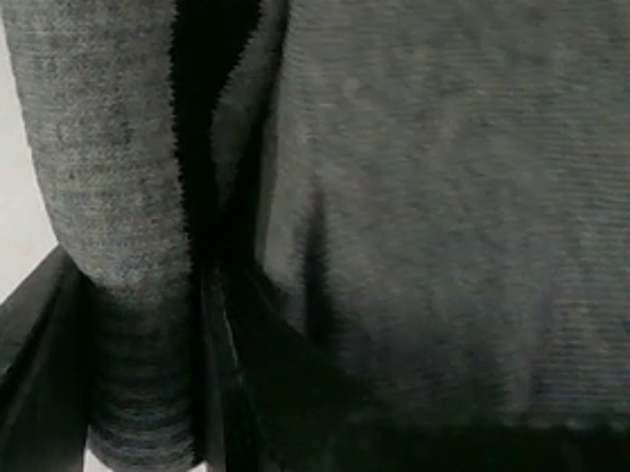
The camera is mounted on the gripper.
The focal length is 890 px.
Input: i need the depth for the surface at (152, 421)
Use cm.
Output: around 13.4 cm
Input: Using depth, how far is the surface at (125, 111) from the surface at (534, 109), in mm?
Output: around 51 mm
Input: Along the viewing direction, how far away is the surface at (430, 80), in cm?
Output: around 11.2 cm
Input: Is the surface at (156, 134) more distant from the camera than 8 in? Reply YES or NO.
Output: NO
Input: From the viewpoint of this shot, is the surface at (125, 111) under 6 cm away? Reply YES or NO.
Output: NO
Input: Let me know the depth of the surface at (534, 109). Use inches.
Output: around 4.2 in
